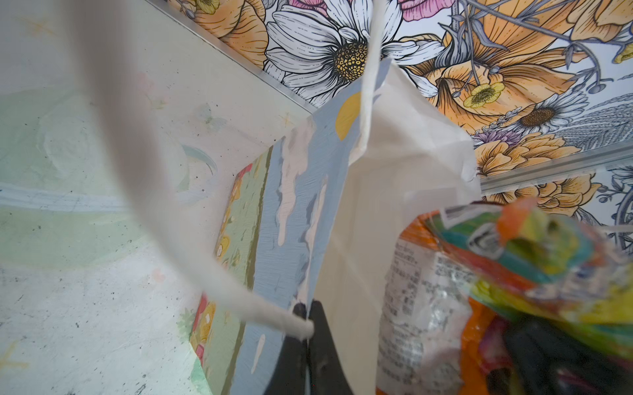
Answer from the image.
Compute the depth of point [267, 200] in camera coordinates. In centimeters, please. 17.1 cm
What distance separates point [527, 176] from the camera? In centimeters, please. 61.3 cm
Camera distance of point [483, 34]? In centimeters, please. 34.9 cm
What's the z-distance of point [61, 40] from the camera? In centimeters, please. 26.4 cm
What's the distance between point [321, 207] and point [483, 34]? In centimeters, please. 43.5 cm
Relative to point [321, 207], how far back does point [158, 164] sit? In centimeters, please. 18.8 cm
Q: distance between point [190, 361] and point [527, 176]? In centimeters, please. 85.2 cm
